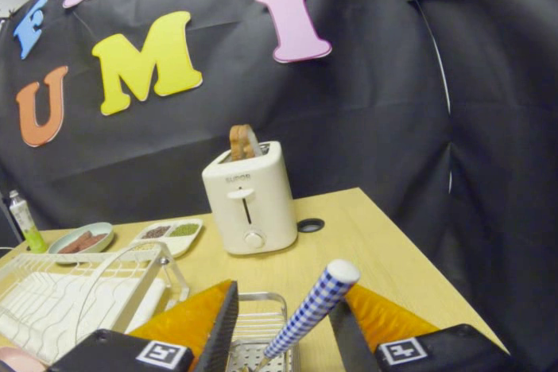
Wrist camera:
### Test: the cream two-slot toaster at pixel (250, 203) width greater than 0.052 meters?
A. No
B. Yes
B

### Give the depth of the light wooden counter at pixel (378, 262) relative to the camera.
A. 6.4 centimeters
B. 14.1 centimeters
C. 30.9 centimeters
C

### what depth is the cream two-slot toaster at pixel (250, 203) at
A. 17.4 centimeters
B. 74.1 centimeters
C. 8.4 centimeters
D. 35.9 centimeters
D

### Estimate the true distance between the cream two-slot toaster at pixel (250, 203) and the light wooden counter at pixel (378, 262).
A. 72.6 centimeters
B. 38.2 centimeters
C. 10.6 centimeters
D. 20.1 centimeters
D

